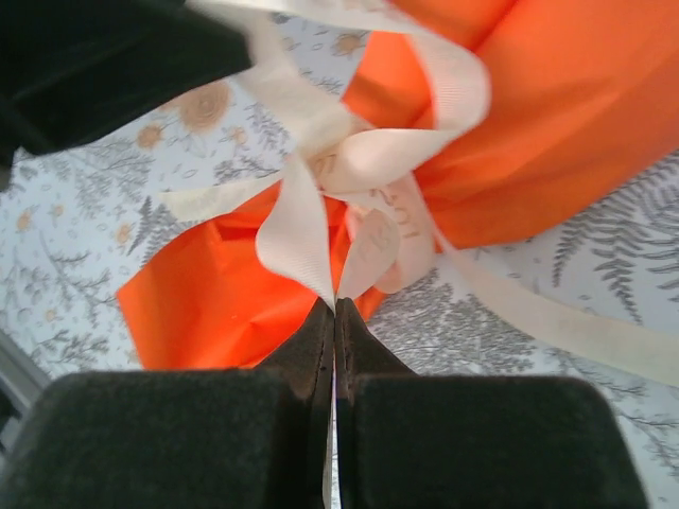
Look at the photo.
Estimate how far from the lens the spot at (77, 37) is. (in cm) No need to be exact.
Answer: 13 centimeters
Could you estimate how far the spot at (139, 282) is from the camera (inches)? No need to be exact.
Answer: 8 inches
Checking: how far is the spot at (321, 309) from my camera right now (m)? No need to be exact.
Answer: 0.13 meters
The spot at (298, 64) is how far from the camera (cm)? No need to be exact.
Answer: 30 centimeters
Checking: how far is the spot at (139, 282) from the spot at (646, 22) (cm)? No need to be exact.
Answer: 23 centimeters
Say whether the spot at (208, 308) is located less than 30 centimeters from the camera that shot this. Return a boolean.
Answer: True
